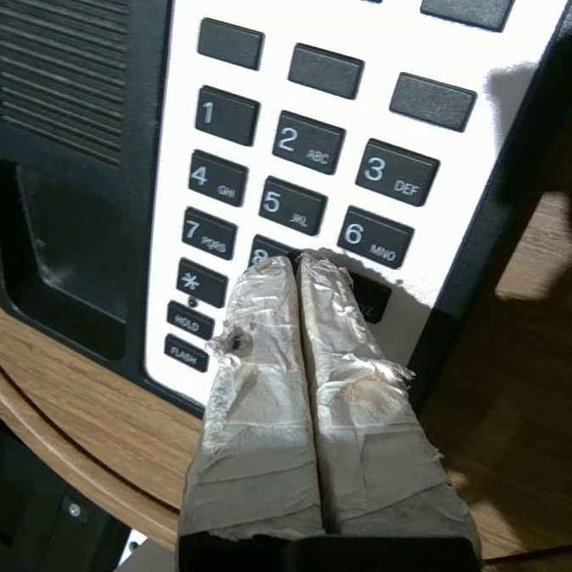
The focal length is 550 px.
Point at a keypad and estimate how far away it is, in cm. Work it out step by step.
Pixel: (306, 138)
Opposite edges: (277, 132), (338, 153)
Apparent span = √((338 − 277)² + (153 − 132)²) = 65 px
Physical span ≈ 1.5 cm
Distance = focal length × physical span / apparent span = 550 × 1.5 / 65 = 12.7 cm
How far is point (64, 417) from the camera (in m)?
0.26
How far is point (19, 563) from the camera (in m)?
0.51
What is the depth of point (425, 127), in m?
0.11
